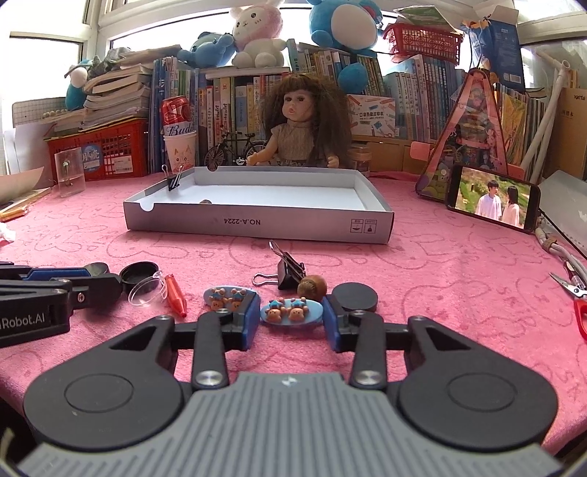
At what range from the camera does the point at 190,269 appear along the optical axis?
22.1 centimetres

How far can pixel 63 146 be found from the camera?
57.1cm

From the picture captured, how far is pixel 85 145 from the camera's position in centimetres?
58.1

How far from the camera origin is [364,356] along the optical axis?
6.7 centimetres

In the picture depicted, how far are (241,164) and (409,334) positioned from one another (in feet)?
1.995

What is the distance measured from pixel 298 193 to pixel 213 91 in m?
0.384

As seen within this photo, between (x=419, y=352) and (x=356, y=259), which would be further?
(x=356, y=259)

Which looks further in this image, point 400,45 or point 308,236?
point 400,45

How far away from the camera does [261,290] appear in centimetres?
20.3

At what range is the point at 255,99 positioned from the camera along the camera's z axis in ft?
1.998

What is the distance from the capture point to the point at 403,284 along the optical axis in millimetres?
208

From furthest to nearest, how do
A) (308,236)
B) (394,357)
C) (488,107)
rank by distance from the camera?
(488,107)
(308,236)
(394,357)

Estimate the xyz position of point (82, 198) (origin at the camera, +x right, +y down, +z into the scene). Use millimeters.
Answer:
(-430, -74, 442)

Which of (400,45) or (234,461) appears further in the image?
(400,45)

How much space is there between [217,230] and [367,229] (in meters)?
0.155

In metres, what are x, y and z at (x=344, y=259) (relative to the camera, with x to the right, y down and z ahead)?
(0.049, 0.024, 0.247)

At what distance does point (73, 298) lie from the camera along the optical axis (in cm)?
11.2

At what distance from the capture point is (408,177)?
23.00 inches

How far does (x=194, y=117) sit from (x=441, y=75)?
2.124 feet

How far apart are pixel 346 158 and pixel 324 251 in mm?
322

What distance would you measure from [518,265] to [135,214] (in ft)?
1.456

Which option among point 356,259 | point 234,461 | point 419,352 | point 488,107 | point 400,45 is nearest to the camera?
point 234,461

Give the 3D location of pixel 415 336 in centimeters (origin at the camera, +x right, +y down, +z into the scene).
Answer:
(4.0, 3.3, 7.6)
